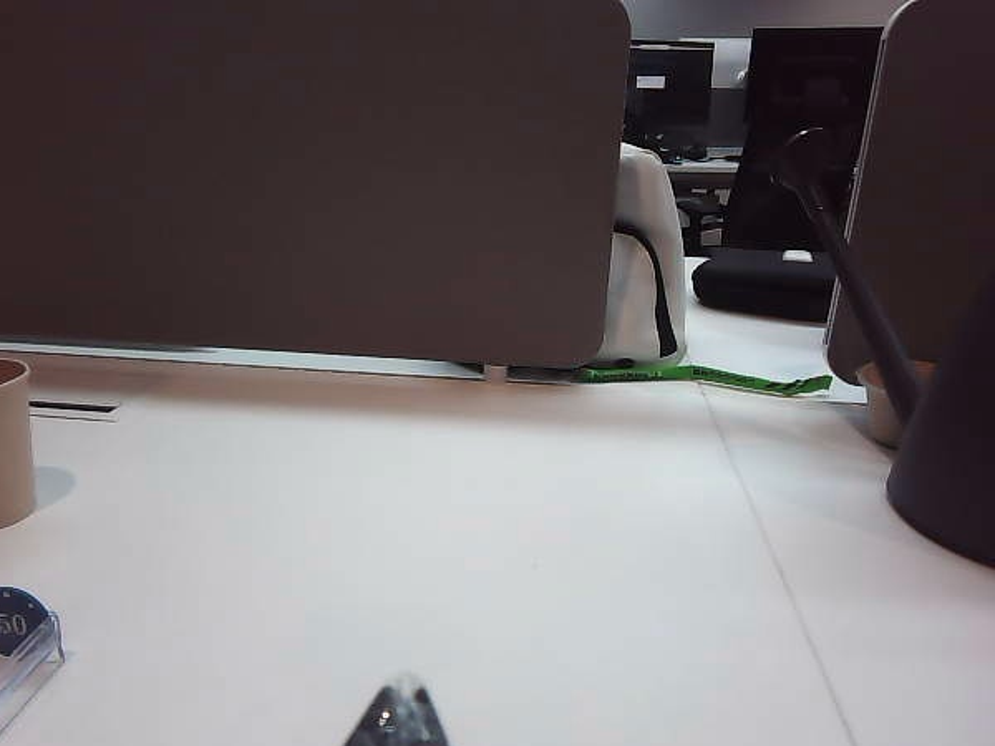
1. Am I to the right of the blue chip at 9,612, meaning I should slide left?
Yes.
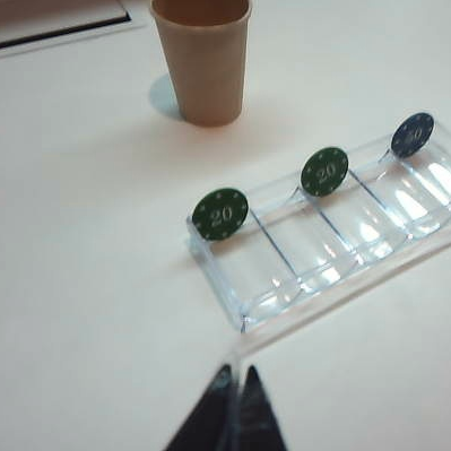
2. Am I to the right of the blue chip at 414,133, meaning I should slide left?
No.
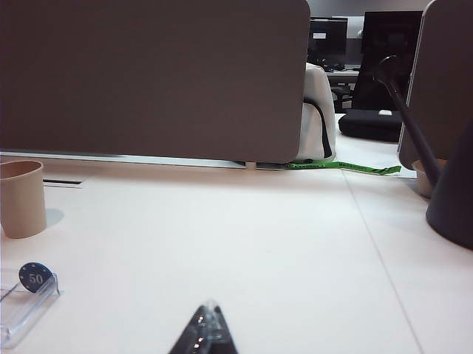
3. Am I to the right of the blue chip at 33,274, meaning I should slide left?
Yes.
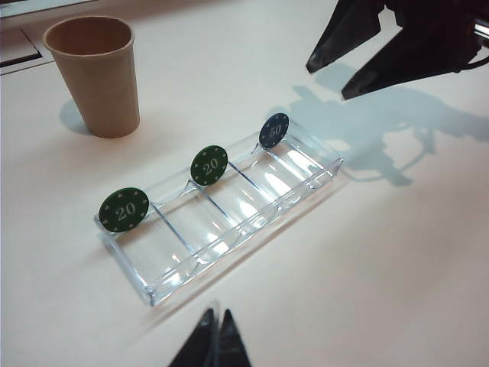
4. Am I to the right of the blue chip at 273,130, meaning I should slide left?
No.
